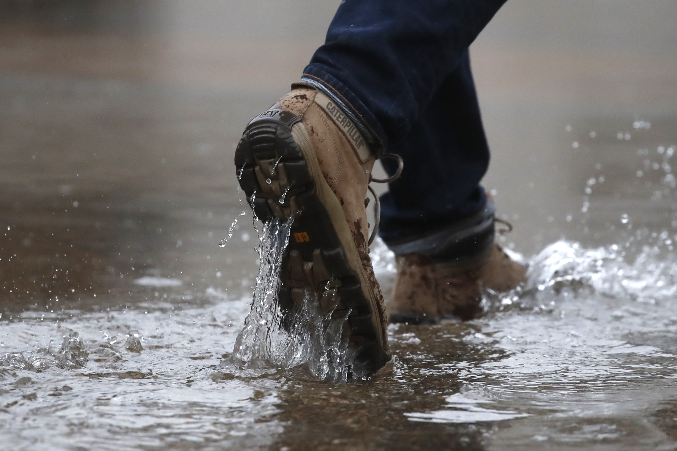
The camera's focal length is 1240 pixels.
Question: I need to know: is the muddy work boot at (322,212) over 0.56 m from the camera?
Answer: Yes

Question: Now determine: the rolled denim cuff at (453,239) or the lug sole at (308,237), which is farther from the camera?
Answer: Between the lug sole at (308,237) and the rolled denim cuff at (453,239), the one that lies farther from the camera is the rolled denim cuff.

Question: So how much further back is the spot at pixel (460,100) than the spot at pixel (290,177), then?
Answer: In this image, the spot at pixel (460,100) is behind the spot at pixel (290,177) by roughly 0.3 m.

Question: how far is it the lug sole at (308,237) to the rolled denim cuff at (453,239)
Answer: The vector from the lug sole at (308,237) to the rolled denim cuff at (453,239) has a length of 0.4 m.

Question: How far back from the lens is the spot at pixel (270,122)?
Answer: In camera coordinates, the spot at pixel (270,122) has a depth of 1.2 m.

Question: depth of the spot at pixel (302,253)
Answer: Relative to the camera, the spot at pixel (302,253) sits at a depth of 1.3 m.

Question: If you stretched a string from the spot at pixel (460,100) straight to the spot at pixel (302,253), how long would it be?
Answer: The distance from the spot at pixel (460,100) to the spot at pixel (302,253) is 0.4 m.

